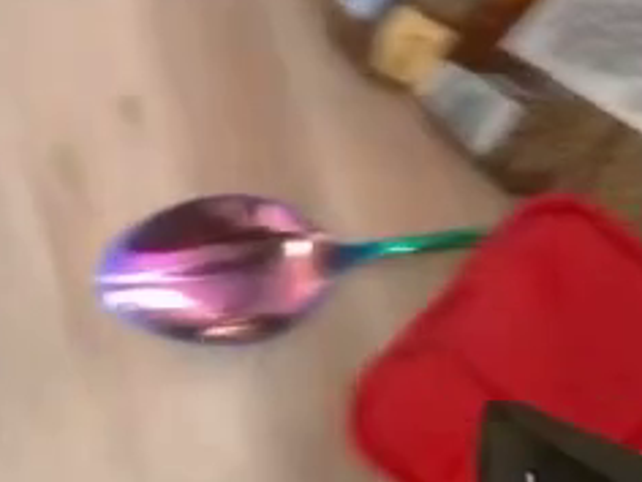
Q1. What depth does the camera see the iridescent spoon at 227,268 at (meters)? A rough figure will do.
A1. 0.25 meters

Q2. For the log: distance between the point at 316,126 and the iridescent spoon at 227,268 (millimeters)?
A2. 54 millimeters

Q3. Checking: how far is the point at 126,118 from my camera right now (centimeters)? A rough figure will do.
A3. 28 centimeters

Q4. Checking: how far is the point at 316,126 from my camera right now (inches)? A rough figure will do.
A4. 11 inches

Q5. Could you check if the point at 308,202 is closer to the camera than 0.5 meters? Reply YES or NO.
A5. YES

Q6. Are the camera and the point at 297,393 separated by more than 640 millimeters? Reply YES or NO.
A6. NO

